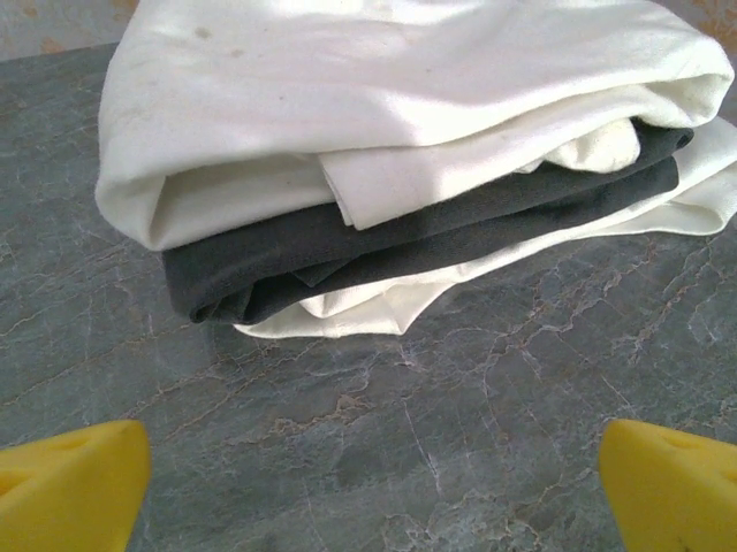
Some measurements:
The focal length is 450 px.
required vertical gripper shift to the off-white t-shirt @ column 380, row 82, wrist frame = up by 6 centimeters
tool-frame move to the dark grey t-shirt @ column 346, row 242 = left by 1 centimeter, up by 2 centimeters and forward by 7 centimeters
